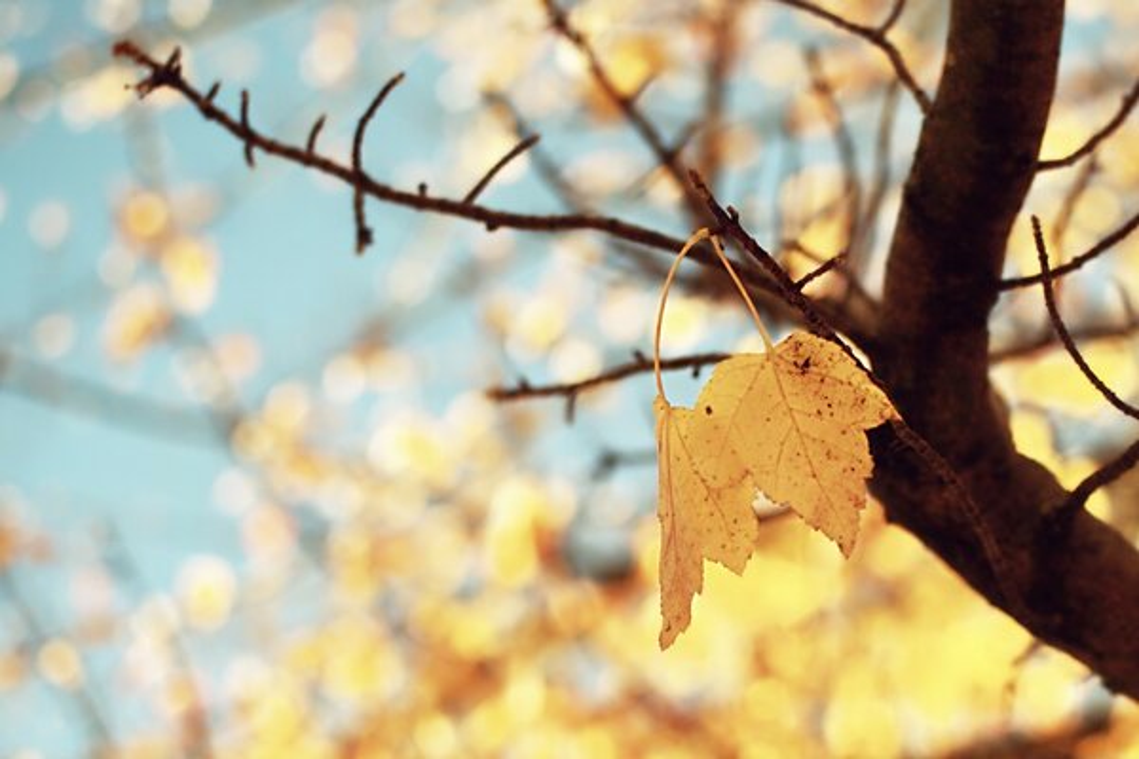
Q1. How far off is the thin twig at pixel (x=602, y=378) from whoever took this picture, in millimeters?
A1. That's 477 millimetres.

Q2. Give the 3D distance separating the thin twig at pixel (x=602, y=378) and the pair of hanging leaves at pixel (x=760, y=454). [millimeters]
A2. I'd say 104 millimetres.

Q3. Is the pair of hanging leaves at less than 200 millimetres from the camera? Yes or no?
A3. no

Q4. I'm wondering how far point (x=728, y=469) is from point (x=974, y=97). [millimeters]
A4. About 132 millimetres, straight-line.

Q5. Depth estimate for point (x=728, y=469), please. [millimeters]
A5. 385 millimetres or so.

